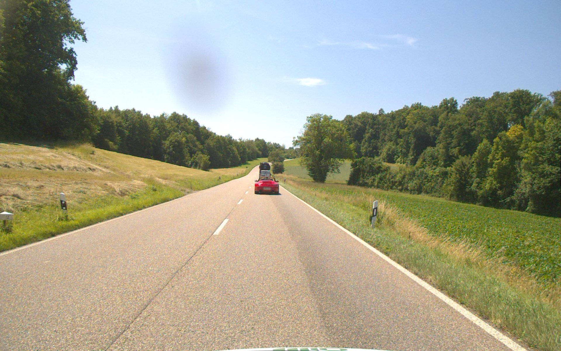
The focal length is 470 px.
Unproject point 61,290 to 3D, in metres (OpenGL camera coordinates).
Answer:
(-2.92, -1.46, -6.17)

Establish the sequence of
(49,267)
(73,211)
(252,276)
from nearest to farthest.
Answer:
1. (252,276)
2. (49,267)
3. (73,211)

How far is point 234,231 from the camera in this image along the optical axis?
41.8 feet

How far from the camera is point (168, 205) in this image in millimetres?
22163

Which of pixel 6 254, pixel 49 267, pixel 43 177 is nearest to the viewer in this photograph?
pixel 49 267

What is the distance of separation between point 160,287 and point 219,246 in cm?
367

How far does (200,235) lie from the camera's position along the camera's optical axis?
1171 centimetres

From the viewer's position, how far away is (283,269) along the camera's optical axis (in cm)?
767

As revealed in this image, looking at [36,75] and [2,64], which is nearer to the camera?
[2,64]

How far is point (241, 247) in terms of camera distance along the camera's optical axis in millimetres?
9820

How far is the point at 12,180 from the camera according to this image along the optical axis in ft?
62.0

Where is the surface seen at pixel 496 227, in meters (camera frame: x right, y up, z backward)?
(17.73, -4.38, -39.49)

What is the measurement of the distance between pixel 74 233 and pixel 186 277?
6.26 m

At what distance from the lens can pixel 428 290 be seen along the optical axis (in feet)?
21.0

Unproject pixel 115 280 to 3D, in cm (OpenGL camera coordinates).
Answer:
(-247, -149, -689)

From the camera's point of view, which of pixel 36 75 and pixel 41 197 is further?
pixel 36 75

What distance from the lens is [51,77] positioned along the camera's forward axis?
224ft

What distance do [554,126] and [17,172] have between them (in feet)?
261

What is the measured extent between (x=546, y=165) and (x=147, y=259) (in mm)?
80590

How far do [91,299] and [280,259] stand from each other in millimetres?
3653

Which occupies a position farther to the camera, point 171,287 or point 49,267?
point 49,267

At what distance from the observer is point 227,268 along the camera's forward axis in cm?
769

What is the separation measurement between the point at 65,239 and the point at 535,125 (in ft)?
275
